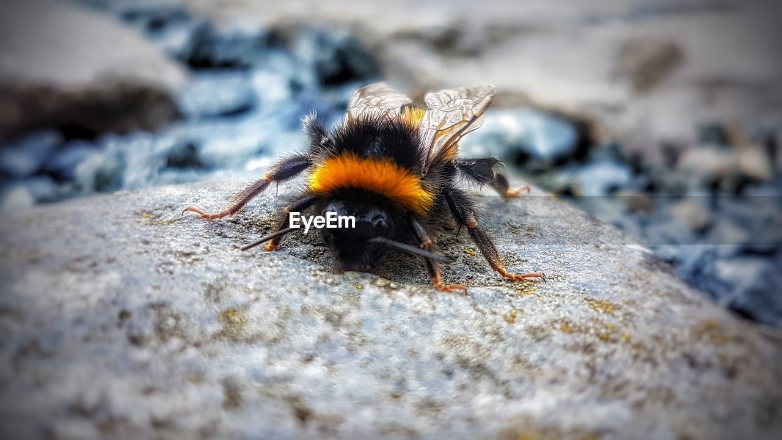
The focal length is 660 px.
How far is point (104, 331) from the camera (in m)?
0.030
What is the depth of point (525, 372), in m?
0.032
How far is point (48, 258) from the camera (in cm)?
3.2
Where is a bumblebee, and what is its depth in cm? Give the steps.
Location: (391, 177)
Opposite edges: (187, 208), (500, 164)
Apparent size = sqrt((500 - 187)**2 + (208 - 164)**2) = 316 px
Physical size ~ 2.0 cm
Distance = focal length * physical size / apparent size = 660 * 2.0 / 316 = 4.2 cm
